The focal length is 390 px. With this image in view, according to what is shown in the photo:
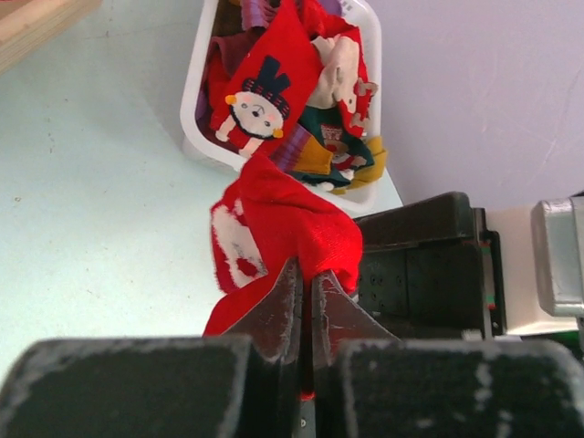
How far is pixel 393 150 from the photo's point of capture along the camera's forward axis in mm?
754

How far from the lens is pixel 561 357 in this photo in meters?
0.032

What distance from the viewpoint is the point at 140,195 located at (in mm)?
434

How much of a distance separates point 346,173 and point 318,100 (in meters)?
0.095

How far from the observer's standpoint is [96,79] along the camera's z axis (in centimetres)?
43.5

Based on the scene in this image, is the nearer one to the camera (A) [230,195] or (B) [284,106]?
(A) [230,195]

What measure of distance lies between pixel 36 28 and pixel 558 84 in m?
0.629

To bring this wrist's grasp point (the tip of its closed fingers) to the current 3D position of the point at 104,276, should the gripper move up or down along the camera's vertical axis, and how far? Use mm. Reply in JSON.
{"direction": "down", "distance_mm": 39}

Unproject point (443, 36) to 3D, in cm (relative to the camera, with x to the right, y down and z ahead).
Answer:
(24.2, -28.9, 60.7)

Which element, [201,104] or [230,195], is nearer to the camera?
[230,195]

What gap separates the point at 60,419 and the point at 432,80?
71.3 cm

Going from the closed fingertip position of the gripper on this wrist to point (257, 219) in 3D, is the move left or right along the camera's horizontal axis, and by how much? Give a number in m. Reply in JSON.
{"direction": "left", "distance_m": 0.020}

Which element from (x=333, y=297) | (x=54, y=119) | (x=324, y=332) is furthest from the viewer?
(x=54, y=119)

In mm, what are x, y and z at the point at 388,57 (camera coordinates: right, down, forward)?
(172, -287, 686)

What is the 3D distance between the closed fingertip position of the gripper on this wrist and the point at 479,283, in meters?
0.080

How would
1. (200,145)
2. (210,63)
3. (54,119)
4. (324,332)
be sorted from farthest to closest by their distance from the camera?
1. (210,63)
2. (54,119)
3. (200,145)
4. (324,332)

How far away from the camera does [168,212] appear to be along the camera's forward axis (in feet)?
1.472

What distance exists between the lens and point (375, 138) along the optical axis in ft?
1.730

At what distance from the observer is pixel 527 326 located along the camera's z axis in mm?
169

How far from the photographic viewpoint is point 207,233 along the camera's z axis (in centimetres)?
47.8

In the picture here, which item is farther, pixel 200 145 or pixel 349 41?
pixel 349 41

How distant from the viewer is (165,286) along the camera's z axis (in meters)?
0.429

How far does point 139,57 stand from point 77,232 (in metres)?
0.220

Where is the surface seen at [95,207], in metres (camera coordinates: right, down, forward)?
(-0.198, -0.011, 0.406)

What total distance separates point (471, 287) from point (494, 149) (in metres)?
0.536

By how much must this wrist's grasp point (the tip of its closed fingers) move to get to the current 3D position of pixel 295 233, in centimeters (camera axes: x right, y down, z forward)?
(-0.5, -1.3, -0.5)

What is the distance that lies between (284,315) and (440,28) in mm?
653
